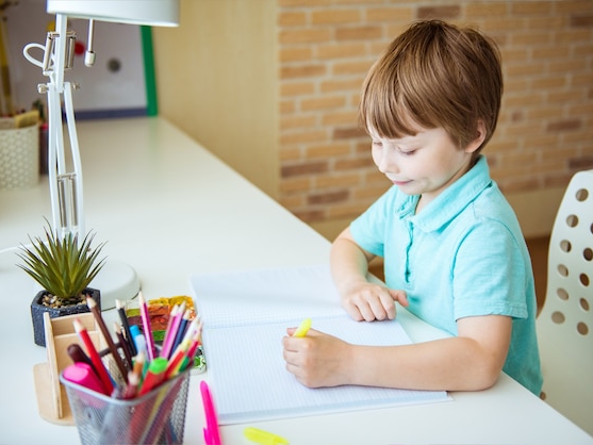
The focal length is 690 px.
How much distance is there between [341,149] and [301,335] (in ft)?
6.20

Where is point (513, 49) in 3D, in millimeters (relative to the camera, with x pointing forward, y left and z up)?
(2776, -882, 703)

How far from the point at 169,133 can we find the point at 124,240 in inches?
37.6

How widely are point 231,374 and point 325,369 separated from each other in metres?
0.11

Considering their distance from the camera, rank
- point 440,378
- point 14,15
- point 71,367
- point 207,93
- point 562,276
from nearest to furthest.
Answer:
point 71,367, point 440,378, point 562,276, point 14,15, point 207,93

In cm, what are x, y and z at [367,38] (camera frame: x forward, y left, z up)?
(252, -26, 68)

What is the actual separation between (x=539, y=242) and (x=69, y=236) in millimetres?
2596

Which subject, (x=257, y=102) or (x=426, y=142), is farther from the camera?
(x=257, y=102)

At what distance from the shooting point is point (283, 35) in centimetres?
242

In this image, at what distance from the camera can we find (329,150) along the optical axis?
2639 mm

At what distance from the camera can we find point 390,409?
765 millimetres

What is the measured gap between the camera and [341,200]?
107 inches

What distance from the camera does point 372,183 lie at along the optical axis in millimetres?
2738

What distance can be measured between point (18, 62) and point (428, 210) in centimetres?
160

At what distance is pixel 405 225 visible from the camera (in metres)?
1.09

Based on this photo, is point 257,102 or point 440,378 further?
point 257,102

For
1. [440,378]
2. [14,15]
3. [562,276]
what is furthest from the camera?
[14,15]

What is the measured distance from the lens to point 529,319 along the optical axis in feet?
3.34

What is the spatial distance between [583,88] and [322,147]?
4.06ft

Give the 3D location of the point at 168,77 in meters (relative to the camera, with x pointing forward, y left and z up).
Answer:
(2.40, 0.45, 0.51)

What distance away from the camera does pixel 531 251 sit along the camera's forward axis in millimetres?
3008

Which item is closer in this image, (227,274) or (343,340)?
(343,340)

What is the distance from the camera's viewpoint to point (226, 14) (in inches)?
93.4
